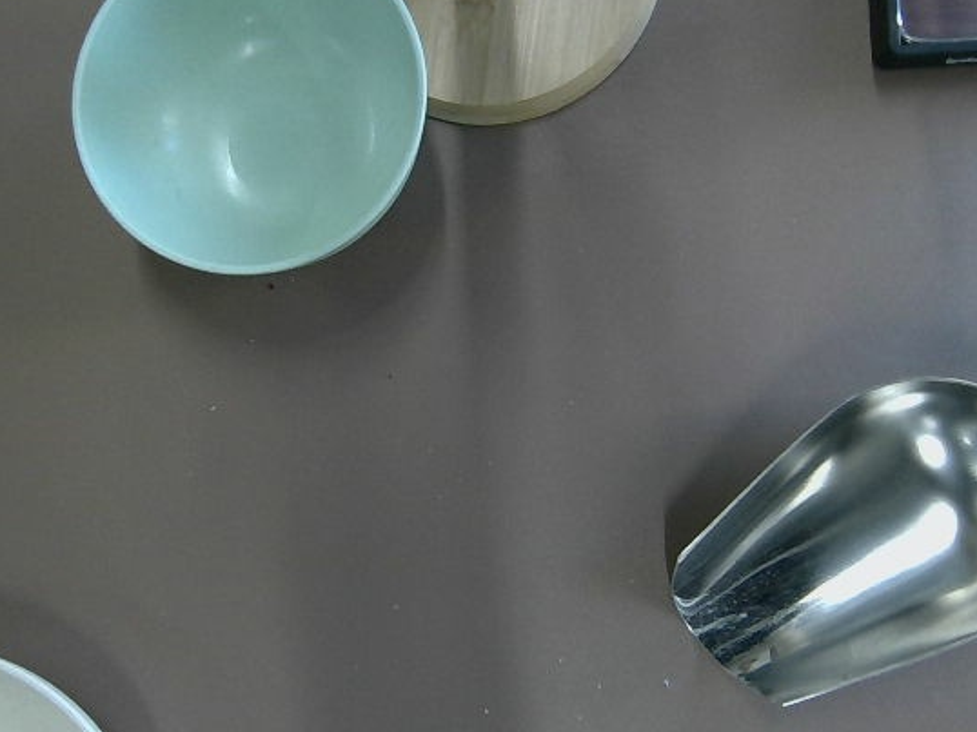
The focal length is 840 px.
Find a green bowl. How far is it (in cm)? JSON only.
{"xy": [253, 82], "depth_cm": 35.7}
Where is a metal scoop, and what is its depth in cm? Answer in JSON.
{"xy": [907, 527], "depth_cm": 31.4}
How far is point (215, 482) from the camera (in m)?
0.361
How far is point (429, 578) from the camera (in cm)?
35.3
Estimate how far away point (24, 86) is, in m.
0.378
